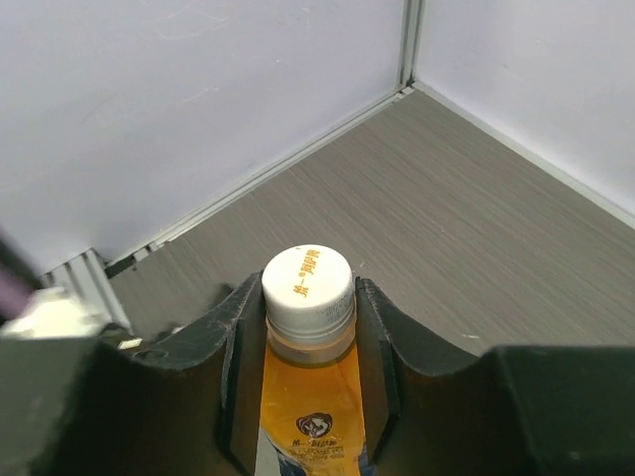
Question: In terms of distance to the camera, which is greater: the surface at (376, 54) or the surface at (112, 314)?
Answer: The surface at (376, 54) is farther.

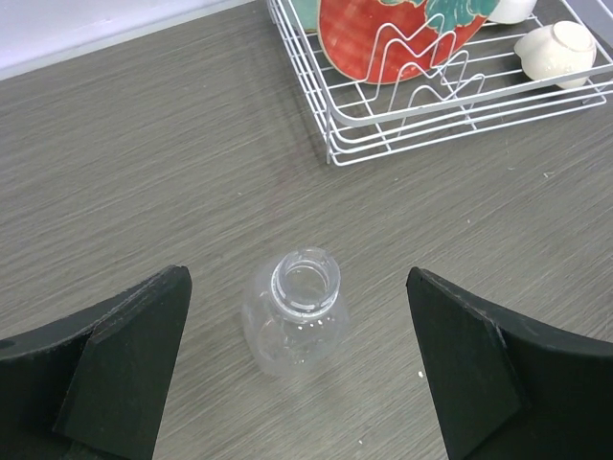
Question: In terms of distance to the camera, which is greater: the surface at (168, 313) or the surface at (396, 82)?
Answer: The surface at (396, 82) is farther.

